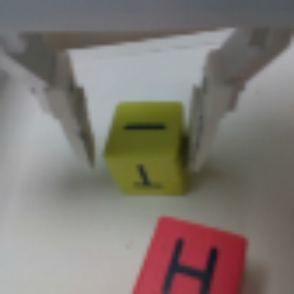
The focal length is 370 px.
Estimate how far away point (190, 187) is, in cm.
18.7
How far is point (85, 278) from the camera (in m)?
0.17
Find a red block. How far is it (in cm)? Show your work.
Pixel: (183, 257)
Endpoints: (148, 254), (241, 273)
Span in the image = √((241 - 148)² + (273 - 254)²) = 95 px
Actual span ≈ 3.2 cm
Depth = focal length · actual span / span in the image = 370 · 3.2 / 95 = 12.5 cm
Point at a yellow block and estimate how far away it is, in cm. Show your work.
Pixel: (141, 155)
Endpoints: (106, 148), (180, 148)
Span in the image = 180 - 106 = 74 px
Actual span ≈ 3.2 cm
Depth = focal length · actual span / span in the image = 370 · 3.2 / 74 = 16.0 cm
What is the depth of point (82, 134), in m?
0.18
